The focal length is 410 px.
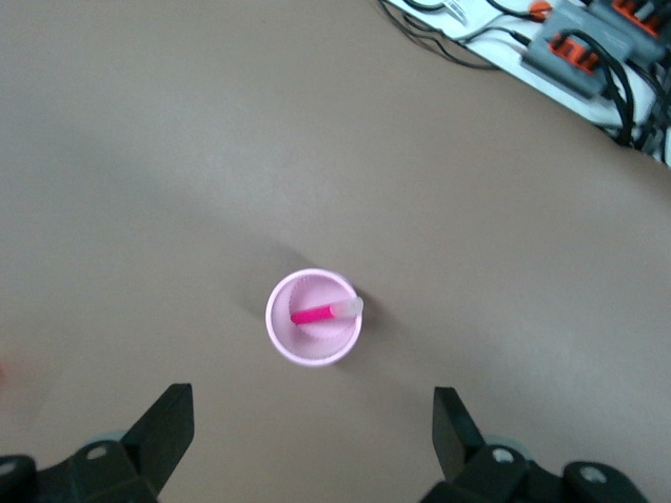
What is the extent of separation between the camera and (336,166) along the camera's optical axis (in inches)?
18.81

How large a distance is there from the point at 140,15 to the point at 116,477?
563mm

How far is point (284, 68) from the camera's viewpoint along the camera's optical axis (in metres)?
0.486

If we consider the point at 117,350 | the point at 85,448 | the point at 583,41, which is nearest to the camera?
the point at 85,448

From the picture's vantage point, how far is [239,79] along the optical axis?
48.9 centimetres

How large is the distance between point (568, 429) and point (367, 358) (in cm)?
24.0

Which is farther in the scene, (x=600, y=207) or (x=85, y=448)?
(x=600, y=207)

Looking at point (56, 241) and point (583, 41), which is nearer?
point (583, 41)

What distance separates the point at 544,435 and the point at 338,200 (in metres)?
0.355

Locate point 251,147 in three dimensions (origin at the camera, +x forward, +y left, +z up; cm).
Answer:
(48.5, 10.0, 12.3)

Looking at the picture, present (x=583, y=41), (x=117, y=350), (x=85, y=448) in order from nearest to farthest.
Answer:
1. (x=85, y=448)
2. (x=583, y=41)
3. (x=117, y=350)

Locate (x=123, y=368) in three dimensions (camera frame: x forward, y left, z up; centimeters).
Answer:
(49.0, 25.5, -14.2)

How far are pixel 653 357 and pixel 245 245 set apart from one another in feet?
1.570

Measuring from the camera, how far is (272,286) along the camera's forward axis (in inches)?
18.83

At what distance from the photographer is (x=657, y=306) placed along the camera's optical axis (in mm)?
449

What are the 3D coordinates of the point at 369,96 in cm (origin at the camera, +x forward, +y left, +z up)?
(47.8, -3.9, 18.2)

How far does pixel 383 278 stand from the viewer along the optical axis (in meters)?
0.469

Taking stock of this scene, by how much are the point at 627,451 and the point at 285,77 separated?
1.901 feet

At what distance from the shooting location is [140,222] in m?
0.491

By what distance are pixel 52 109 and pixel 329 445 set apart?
0.526m

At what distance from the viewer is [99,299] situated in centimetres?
49.3

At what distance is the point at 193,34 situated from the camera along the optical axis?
494 mm
